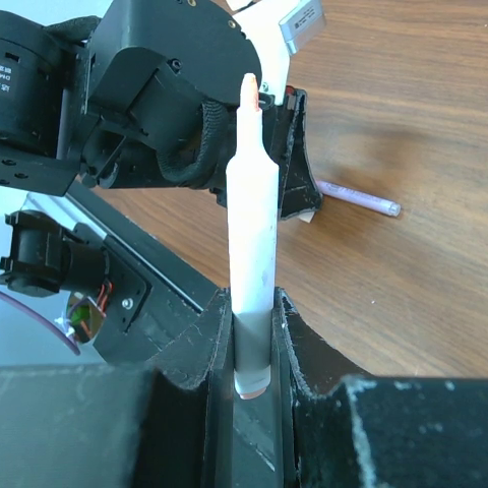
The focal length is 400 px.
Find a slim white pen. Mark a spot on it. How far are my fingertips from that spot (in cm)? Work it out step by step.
Where the fingertips would meet: at (253, 298), depth ≈ 14.9 cm
Slim white pen: at (252, 173), depth ≈ 9.6 cm
Forward = object depth − fingertip depth = 9.6 − 14.9 = -5.3 cm
Right of the fingertips ≈ 0.0 cm
Down from the fingertips ≈ -3.6 cm
Straight-line distance = √(forward² + right² + down²) = √((-5.3)² + 0.0² + (-3.6)²) = 6.4 cm
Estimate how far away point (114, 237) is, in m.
0.553
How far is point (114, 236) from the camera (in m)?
0.554
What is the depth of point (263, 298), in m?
0.116
